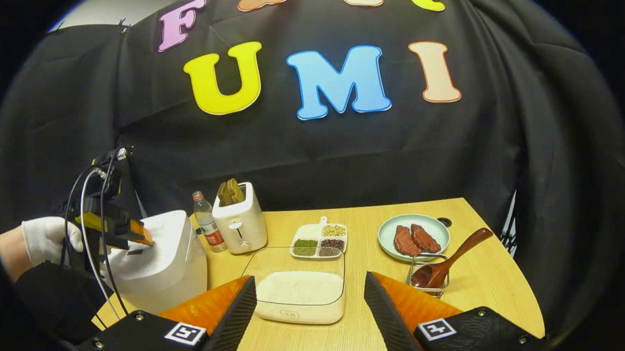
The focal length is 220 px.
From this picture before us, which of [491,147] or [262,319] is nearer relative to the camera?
[262,319]

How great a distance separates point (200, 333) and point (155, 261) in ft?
1.340

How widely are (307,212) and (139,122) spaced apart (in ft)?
2.948

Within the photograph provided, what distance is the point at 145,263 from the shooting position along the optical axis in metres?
0.320

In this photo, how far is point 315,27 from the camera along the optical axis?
634 mm

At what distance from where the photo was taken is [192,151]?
798 mm

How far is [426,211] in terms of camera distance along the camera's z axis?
0.650 m

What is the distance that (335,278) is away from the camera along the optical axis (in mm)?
444

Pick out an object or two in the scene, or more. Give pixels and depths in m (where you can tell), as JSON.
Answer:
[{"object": "white toaster", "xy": [238, 227], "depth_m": 0.520}, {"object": "wooden spoon", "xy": [458, 254], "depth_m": 0.292}, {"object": "small bottle", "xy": [204, 221], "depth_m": 0.551}, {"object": "cooker", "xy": [164, 268], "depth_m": 0.307}, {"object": "wire chopstick holder", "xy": [414, 266]}]

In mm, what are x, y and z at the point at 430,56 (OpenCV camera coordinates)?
(450, -523, 625)

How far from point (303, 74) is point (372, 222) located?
2.002 ft

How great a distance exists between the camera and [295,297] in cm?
40.1

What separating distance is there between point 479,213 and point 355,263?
26.80 inches

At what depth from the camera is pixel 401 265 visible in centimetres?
44.8

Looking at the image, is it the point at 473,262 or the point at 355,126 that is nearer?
the point at 473,262

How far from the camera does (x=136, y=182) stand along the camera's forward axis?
0.853m

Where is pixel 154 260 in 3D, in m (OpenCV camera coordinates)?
(-0.325, 0.192, 0.332)

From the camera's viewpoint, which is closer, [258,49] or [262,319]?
[262,319]
